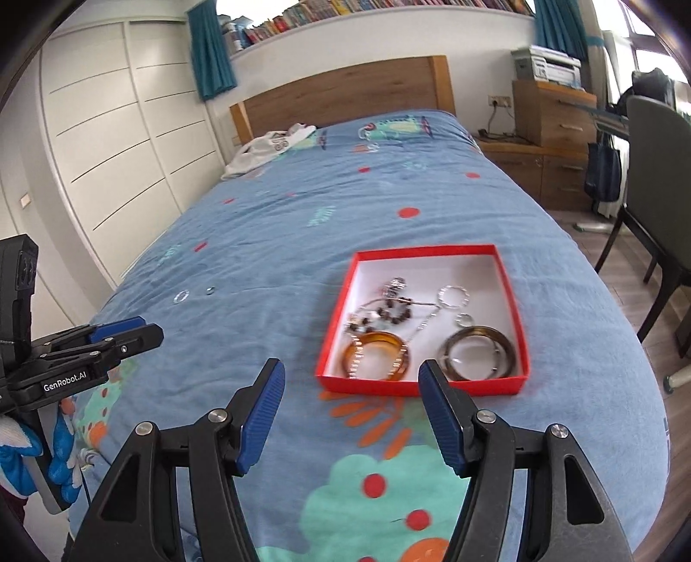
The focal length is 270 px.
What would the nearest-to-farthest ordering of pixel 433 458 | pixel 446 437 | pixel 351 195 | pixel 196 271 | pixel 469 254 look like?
pixel 446 437 → pixel 433 458 → pixel 469 254 → pixel 196 271 → pixel 351 195

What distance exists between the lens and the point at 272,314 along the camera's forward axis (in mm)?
376

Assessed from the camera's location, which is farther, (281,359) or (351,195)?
(351,195)

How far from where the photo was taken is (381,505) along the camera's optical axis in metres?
0.172

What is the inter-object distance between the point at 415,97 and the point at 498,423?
186.0 cm

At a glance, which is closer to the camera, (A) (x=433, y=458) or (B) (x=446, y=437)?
(B) (x=446, y=437)

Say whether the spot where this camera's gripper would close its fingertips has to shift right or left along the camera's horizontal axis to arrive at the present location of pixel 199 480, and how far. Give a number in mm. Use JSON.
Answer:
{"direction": "left", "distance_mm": 37}

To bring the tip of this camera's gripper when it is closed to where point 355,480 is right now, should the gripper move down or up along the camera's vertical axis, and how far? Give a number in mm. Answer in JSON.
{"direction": "down", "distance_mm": 128}

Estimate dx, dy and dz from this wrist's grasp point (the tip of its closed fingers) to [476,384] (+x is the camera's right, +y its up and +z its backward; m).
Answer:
(0.110, -0.044, -0.081)

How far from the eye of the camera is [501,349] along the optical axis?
0.827 ft

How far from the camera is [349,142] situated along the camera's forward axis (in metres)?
1.220

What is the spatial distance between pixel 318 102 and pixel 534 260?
5.737 feet

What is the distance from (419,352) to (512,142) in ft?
5.352

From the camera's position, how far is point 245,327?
1.213ft

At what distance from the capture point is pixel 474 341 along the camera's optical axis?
27.3 cm

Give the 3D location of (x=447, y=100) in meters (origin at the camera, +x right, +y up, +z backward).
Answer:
(0.614, 1.248, -1.301)

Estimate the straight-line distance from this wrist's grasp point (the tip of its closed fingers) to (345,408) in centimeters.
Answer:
14.9

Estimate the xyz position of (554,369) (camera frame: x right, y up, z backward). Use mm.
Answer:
(213, -79, -213)

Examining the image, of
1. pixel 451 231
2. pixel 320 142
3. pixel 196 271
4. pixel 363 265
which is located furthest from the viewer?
pixel 320 142

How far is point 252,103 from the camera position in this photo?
149.2cm

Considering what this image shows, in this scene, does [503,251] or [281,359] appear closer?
[281,359]

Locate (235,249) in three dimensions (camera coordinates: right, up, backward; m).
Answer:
(-0.269, 0.105, -0.569)

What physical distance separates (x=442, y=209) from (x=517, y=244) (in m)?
0.190

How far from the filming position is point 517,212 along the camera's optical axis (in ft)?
1.504

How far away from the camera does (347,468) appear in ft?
0.678

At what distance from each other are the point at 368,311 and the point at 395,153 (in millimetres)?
842

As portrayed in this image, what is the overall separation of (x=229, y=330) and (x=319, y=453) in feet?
0.778
